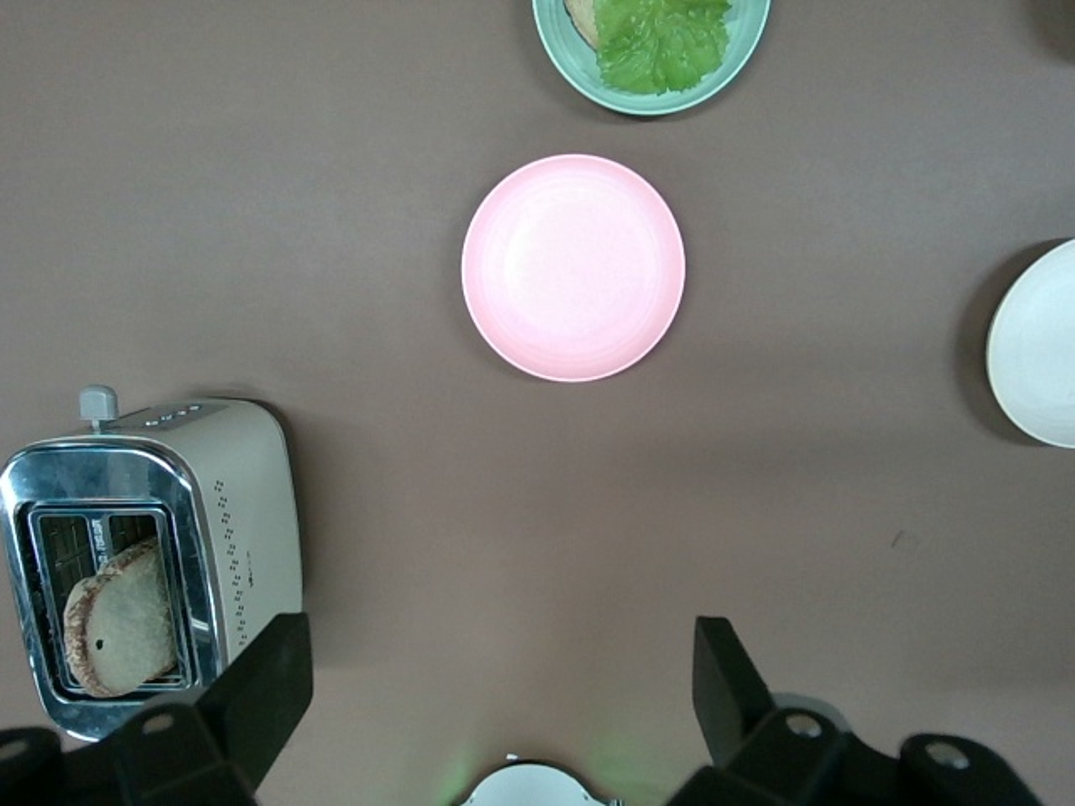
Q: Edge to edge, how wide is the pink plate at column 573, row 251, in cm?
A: 19.9
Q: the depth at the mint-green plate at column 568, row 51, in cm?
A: 54.8
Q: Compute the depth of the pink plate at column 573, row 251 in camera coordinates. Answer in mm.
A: 593
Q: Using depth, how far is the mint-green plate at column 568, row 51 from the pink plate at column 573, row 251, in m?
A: 0.166
